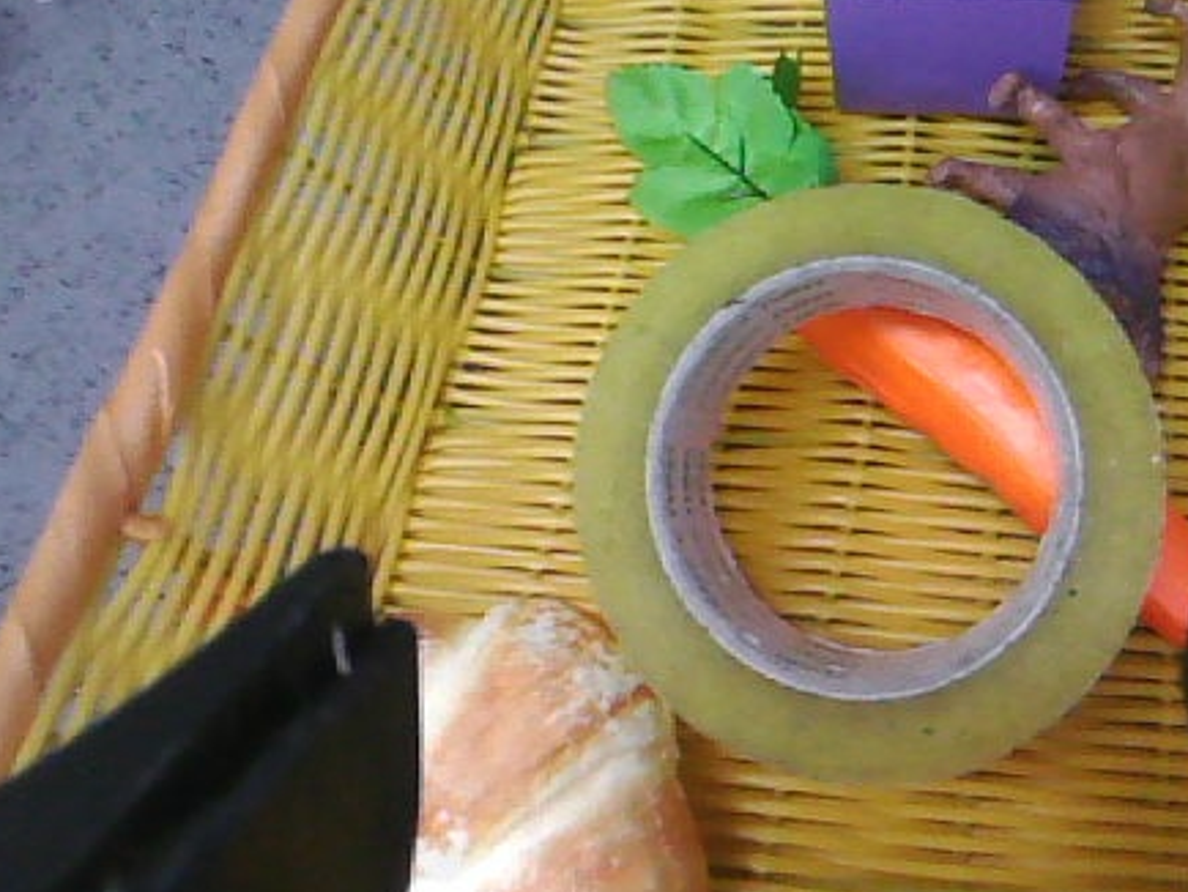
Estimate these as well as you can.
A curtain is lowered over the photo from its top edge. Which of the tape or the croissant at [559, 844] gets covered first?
the tape
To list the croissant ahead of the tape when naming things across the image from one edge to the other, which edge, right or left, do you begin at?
left
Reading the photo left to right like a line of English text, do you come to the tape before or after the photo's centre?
after
